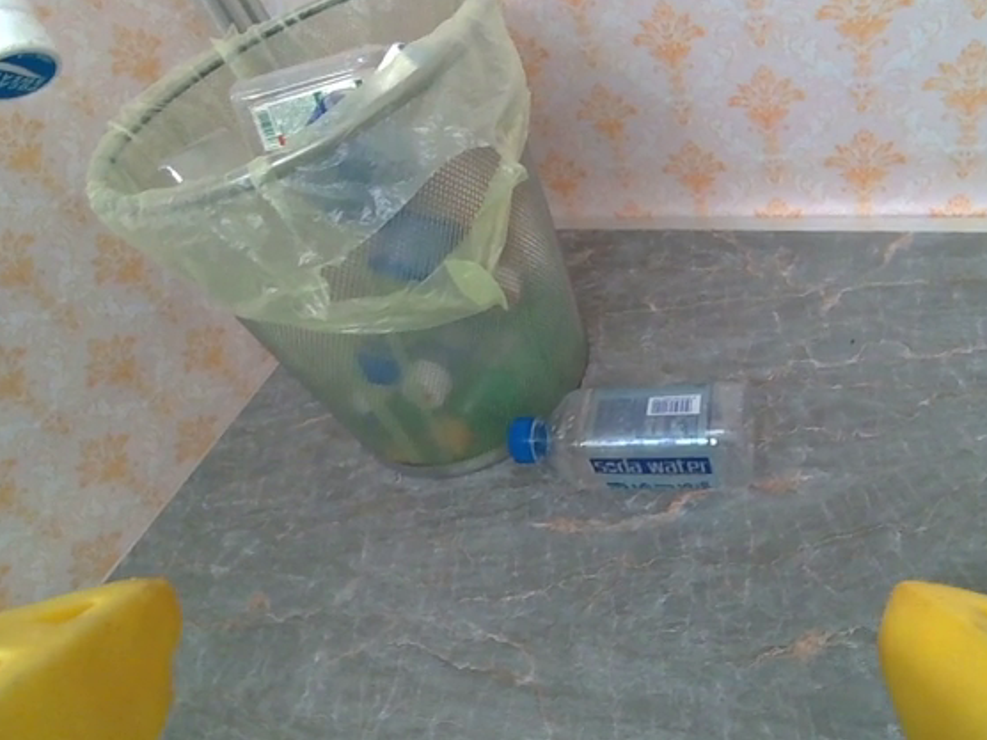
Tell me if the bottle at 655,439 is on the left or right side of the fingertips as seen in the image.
Right
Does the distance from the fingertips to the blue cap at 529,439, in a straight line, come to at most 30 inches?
Yep
